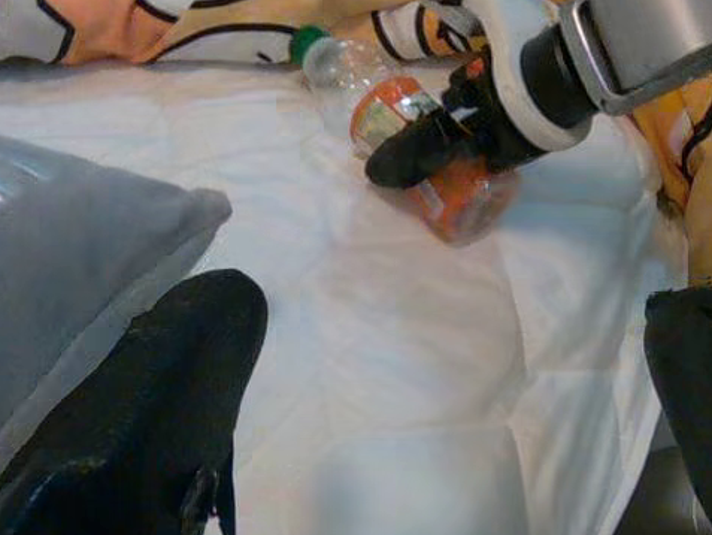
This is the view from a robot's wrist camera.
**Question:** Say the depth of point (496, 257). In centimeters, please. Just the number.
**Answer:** 33.5

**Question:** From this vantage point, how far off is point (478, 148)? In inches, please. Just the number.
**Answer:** 12.4

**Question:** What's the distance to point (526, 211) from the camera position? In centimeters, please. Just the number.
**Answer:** 35.3

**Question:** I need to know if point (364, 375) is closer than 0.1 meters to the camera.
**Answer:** No.

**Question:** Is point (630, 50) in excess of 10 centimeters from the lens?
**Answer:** Yes.

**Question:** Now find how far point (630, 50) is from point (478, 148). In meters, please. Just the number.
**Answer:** 0.095

